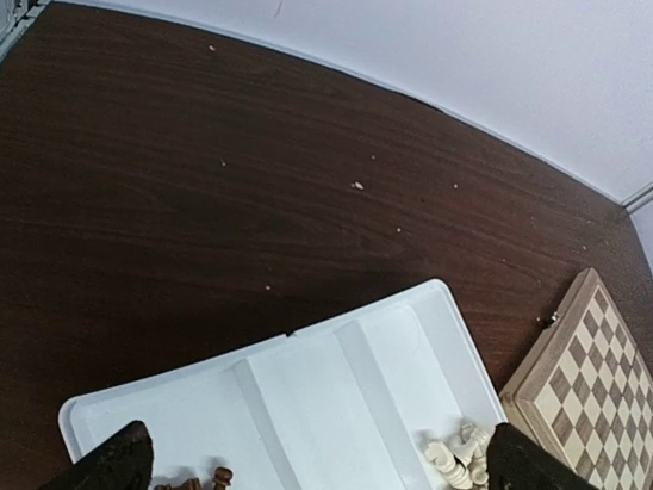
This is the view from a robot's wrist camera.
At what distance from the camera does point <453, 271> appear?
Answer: 37.5 centimeters
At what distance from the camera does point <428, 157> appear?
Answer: 44.4 centimeters
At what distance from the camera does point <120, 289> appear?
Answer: 23.5 centimeters
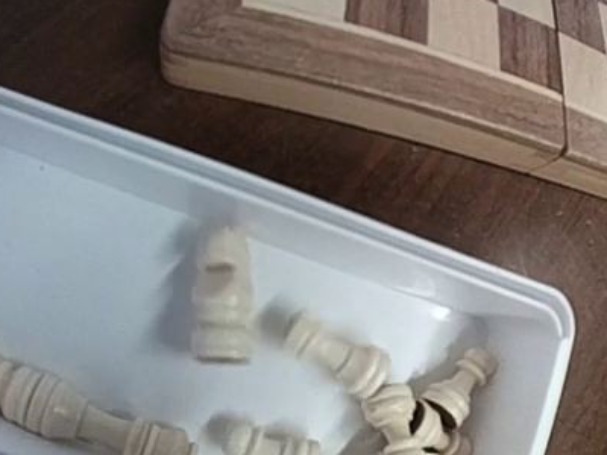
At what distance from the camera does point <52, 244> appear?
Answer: 14.2 centimeters
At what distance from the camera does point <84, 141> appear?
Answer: 11.6 centimeters
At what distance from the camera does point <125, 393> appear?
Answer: 13.9 centimeters
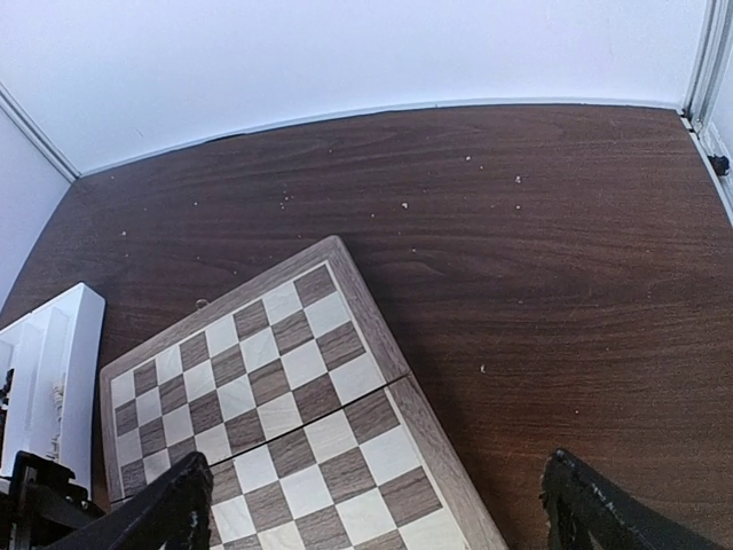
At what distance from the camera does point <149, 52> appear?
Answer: 44.8 centimeters
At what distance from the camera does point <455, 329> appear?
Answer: 28.6 centimeters
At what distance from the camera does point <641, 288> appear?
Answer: 25.8 centimeters
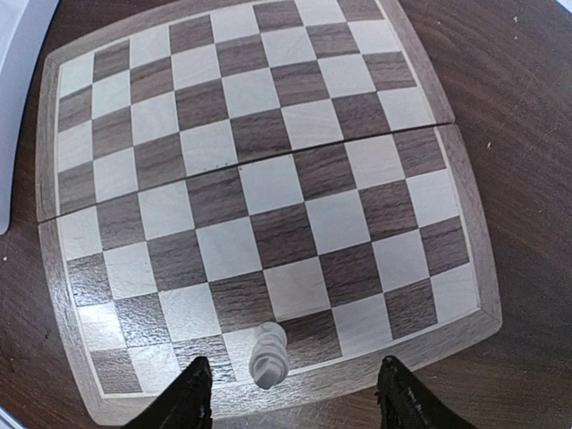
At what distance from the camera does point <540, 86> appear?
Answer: 21.5 centimeters
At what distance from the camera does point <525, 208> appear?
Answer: 19.7 centimeters
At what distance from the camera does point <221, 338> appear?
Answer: 15.4 centimeters
